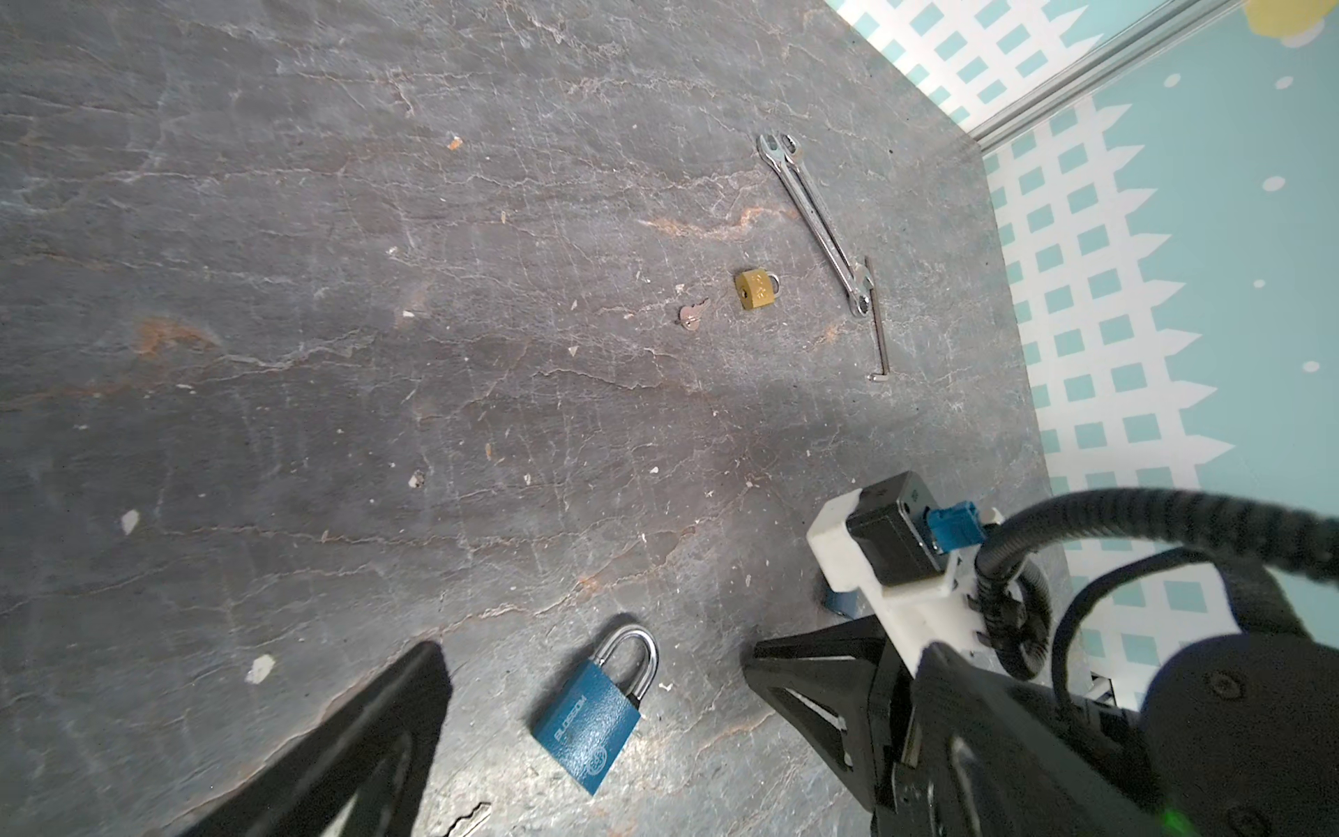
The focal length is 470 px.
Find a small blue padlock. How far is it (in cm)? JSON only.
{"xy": [583, 730], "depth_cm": 19.9}
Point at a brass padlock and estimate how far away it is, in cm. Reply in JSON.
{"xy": [755, 283], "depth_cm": 32.9}
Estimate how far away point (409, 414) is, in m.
0.20
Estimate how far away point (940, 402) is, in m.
0.47
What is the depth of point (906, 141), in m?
0.56
